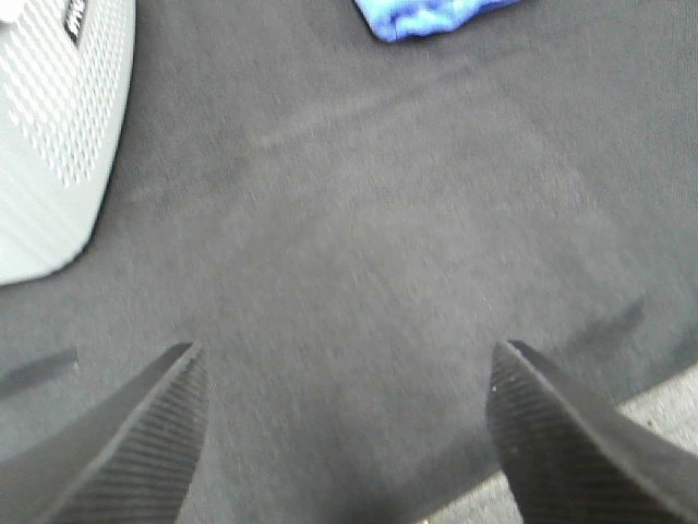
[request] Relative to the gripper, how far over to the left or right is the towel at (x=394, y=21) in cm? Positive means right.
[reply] 4.7
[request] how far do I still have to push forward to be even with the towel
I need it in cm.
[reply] 40.9
